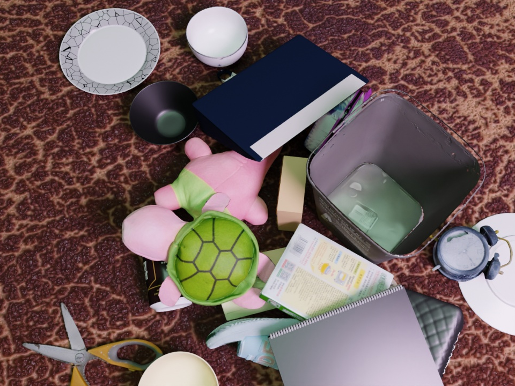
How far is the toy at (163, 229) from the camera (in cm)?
73.4
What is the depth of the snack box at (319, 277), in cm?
74.0
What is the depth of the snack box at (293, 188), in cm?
80.4
